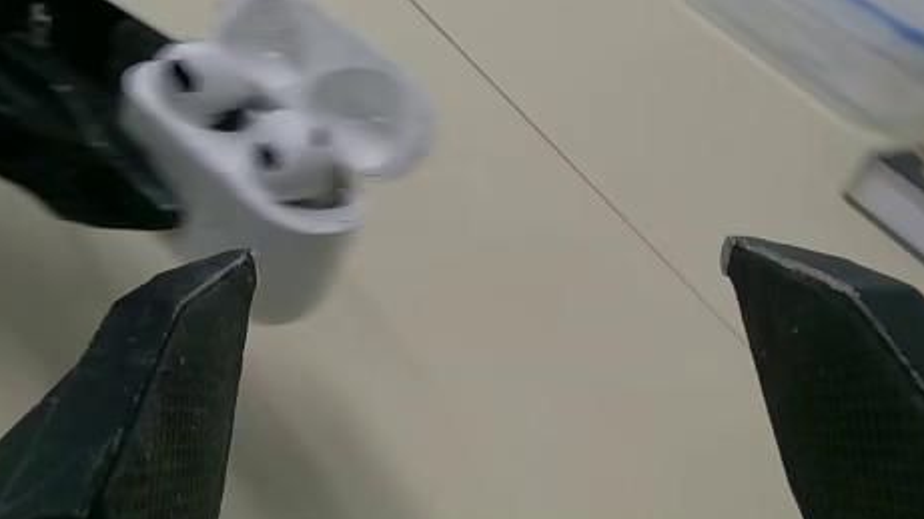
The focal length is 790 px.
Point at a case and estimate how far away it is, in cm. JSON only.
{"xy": [259, 179], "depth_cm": 12.6}
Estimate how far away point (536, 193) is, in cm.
39.1
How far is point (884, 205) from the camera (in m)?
0.44
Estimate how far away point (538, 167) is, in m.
0.41
